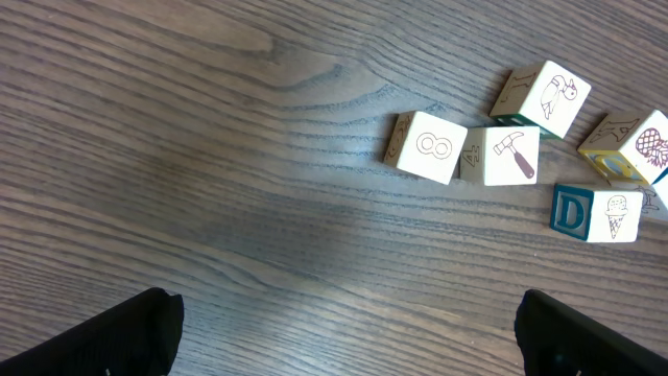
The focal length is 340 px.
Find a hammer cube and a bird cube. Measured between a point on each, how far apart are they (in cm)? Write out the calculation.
Hammer cube: pixel (511, 155), depth ≈ 17.4 cm
Bird cube: pixel (548, 96), depth ≈ 17.2 cm
Difference in the image plane ≈ 3.5 cm
Depth difference = 17.4 - 17.2 = 0.2 cm
Distance = √(difference in the image plane² + depth difference²) = √(3.5² + 0.2²) = 3.5 cm
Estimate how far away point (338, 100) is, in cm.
18.9
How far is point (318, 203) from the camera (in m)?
0.197
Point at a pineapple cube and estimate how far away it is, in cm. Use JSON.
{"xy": [631, 146], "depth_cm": 18.1}
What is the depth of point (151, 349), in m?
0.084
